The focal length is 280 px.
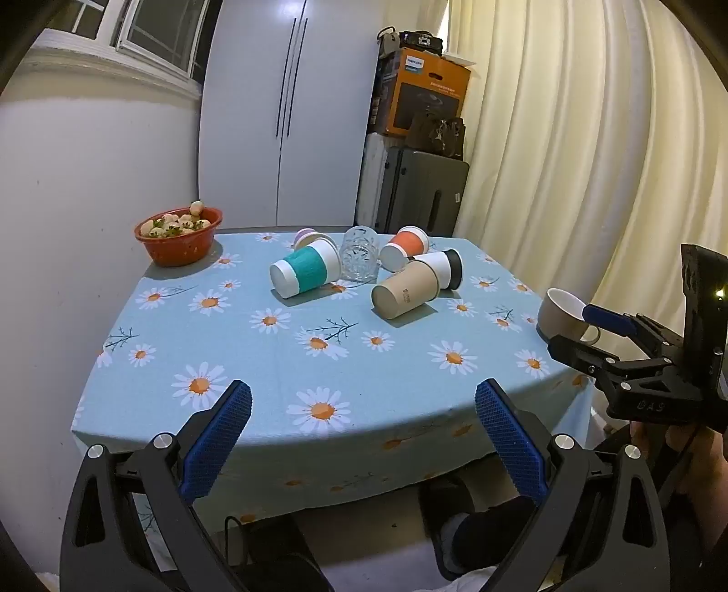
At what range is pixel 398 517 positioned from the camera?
19.23 inches

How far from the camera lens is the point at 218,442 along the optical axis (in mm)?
75

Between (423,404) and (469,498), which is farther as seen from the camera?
(469,498)

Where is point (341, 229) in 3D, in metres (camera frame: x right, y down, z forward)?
(-0.160, -0.497, 1.821)

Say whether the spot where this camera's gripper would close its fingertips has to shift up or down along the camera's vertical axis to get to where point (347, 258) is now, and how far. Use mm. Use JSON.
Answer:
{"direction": "up", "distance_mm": 111}

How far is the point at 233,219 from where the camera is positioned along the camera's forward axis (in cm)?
155.4

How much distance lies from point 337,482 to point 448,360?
21.7 cm

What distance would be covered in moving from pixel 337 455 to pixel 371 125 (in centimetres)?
173.8

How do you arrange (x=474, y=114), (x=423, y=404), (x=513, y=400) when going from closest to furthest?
(x=423, y=404), (x=513, y=400), (x=474, y=114)

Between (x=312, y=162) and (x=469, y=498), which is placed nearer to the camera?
(x=469, y=498)

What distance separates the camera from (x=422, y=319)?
0.412 m

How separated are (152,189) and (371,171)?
1208mm

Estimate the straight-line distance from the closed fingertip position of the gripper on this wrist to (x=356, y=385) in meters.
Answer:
0.170

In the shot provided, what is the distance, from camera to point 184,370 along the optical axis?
10.28 inches

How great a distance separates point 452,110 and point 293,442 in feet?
5.547

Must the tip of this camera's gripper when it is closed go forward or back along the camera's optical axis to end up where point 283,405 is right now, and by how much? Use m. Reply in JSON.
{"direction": "forward", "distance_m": 0.124}

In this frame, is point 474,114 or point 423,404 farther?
point 474,114

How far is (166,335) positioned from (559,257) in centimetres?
119.6

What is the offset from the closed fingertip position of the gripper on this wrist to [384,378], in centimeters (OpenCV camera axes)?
(2.2, 4.7, 17.6)

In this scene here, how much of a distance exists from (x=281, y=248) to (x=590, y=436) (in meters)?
1.022

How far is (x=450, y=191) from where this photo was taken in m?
1.319

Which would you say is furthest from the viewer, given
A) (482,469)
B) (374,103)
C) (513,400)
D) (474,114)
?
(374,103)

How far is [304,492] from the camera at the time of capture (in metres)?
0.304

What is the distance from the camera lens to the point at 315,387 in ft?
0.924

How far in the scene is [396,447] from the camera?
0.289 meters

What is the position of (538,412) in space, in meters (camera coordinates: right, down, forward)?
(0.292, 0.182, 0.384)

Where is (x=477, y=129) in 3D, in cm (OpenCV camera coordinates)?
(58.5, -91.3, 117.3)
